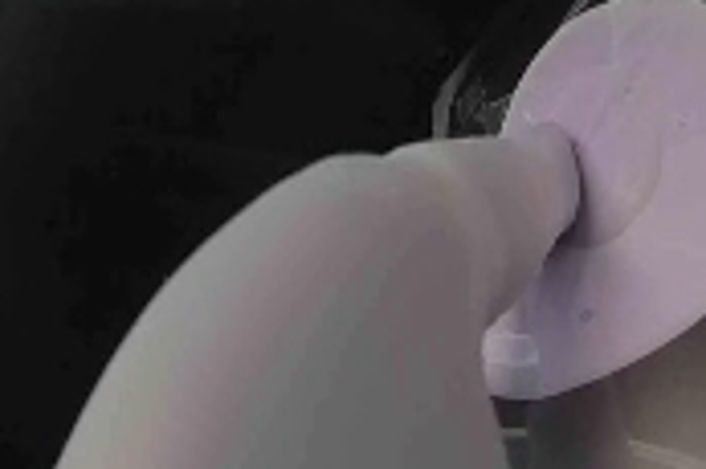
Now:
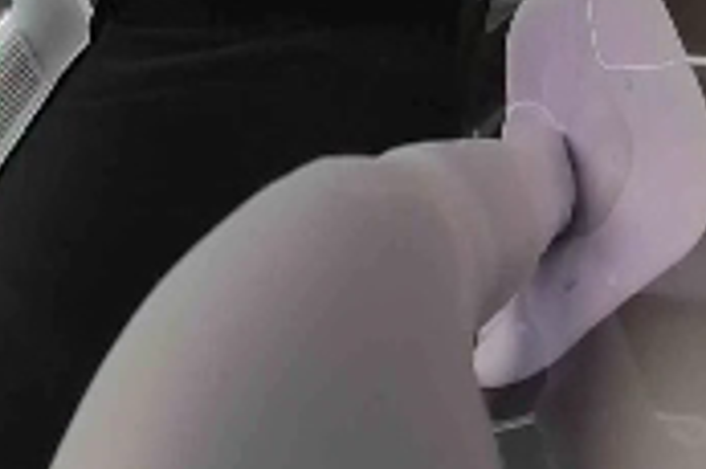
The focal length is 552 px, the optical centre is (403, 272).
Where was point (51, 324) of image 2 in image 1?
out of view
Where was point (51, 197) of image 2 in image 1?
out of view
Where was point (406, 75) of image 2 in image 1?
[372, 28]
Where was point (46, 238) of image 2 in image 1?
out of view
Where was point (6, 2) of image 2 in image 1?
out of view
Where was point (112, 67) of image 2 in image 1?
out of view
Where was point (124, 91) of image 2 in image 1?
out of view
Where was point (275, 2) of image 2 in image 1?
out of view
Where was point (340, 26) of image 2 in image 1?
out of view
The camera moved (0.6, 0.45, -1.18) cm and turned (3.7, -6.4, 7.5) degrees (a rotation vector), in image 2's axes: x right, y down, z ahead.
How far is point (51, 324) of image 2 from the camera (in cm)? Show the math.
Match in image 1: out of view, so can't triangulate
Depth ≈ 88.3 cm
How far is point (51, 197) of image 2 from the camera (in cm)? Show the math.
Match in image 1: out of view, so can't triangulate
Depth ≈ 107.7 cm
